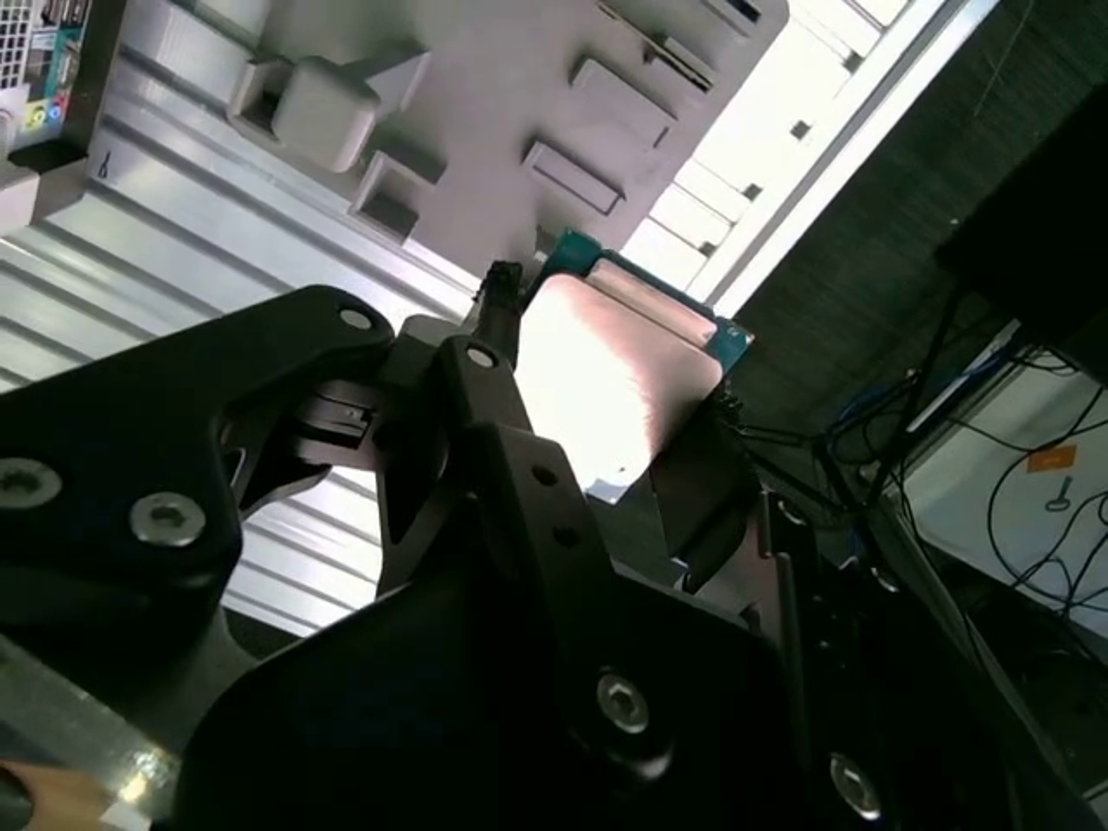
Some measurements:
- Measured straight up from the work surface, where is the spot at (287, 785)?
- 0.360 m
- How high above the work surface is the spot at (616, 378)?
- 0.264 m
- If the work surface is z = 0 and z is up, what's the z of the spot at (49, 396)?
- 0.332 m
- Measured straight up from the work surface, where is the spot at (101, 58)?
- 0.018 m
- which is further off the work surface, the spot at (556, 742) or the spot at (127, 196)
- the spot at (556, 742)
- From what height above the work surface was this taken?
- 0.388 m
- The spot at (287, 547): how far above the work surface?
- 0.000 m
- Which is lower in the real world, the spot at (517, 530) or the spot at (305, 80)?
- the spot at (305, 80)
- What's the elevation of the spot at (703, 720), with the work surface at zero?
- 0.344 m
